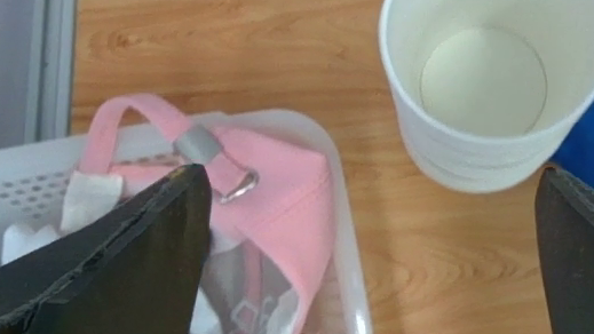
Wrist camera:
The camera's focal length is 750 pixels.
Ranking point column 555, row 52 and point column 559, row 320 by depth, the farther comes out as point column 555, row 52.
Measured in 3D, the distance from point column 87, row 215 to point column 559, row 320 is 40.0 centimetres.
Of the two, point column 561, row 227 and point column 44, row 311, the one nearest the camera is point column 44, row 311.
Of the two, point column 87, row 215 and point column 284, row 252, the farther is point column 87, row 215.
